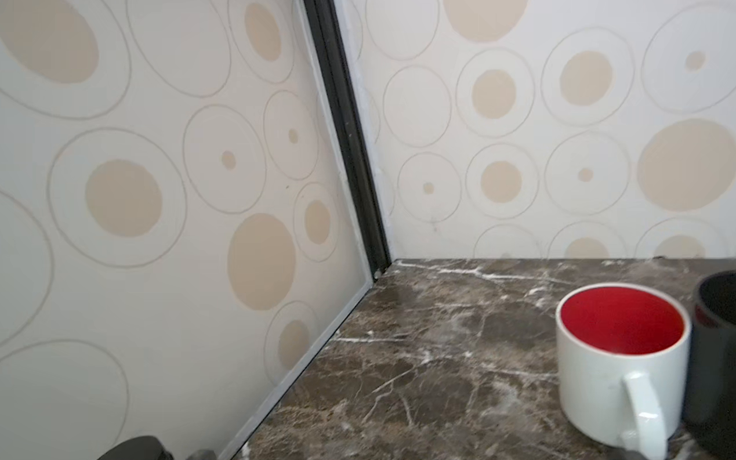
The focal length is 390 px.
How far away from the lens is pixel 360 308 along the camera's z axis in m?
0.51

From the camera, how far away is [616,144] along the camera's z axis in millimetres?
461

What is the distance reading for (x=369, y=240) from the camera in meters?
0.65

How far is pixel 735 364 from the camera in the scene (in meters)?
0.20

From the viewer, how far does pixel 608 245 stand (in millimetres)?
503

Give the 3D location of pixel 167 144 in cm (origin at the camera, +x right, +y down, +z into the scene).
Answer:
(-17.6, -7.0, 38.1)

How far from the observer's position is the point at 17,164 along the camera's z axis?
29.1cm

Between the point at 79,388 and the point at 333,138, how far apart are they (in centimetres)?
41.1

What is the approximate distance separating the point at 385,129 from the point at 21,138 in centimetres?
41.0

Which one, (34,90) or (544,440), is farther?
(34,90)

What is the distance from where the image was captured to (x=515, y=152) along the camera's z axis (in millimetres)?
522

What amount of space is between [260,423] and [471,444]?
0.22 metres

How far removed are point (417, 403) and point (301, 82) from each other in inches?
16.15

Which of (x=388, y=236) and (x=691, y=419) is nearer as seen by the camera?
(x=691, y=419)

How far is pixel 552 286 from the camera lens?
0.44m

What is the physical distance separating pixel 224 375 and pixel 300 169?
25.1 cm

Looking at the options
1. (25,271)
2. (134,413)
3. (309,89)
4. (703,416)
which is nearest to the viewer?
(703,416)

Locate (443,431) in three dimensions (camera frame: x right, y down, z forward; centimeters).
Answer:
(6.3, 15.5, 30.5)

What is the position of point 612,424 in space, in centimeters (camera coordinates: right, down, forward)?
(16.6, 12.3, 23.8)

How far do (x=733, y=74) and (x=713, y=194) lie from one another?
0.420ft

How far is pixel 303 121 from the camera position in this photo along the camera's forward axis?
0.55 m

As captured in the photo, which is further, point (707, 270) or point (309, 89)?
point (309, 89)

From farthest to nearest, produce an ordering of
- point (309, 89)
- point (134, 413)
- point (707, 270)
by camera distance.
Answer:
point (309, 89) → point (707, 270) → point (134, 413)
